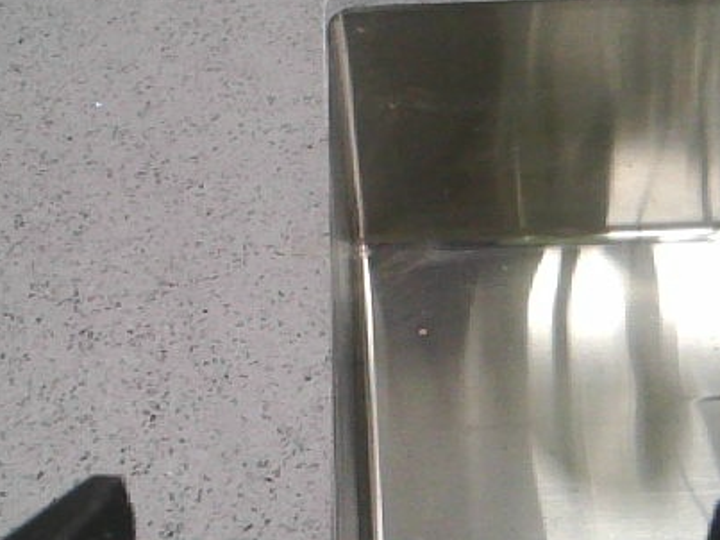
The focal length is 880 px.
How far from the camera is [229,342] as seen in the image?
1.058 ft

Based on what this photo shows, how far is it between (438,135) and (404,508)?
218mm

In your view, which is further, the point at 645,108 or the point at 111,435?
the point at 645,108

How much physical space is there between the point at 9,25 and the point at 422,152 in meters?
0.236

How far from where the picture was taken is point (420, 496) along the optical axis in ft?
1.605

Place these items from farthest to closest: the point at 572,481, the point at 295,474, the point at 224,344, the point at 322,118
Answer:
the point at 572,481 > the point at 322,118 > the point at 224,344 > the point at 295,474

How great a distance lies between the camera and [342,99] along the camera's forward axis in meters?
0.495

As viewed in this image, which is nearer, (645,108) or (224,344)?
(224,344)

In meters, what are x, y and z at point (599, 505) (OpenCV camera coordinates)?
(0.134, 0.131, 0.488)

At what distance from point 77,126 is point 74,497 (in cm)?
31.4

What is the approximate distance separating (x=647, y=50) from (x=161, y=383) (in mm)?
324

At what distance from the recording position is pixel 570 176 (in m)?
0.560

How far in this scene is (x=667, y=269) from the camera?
0.581 metres

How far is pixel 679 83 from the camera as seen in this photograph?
0.500 metres

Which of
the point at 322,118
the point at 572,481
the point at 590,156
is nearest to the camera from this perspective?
the point at 322,118

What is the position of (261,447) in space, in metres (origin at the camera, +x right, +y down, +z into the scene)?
(-0.033, 0.060, 0.298)

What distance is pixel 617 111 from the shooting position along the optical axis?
51.5 cm

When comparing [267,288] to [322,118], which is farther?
[322,118]

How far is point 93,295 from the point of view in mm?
336

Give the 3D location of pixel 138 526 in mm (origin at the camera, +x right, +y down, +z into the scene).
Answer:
(-71, 82, 282)

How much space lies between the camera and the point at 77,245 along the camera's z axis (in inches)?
13.81

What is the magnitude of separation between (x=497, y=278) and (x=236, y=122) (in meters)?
0.247

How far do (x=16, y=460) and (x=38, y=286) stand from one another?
72 millimetres
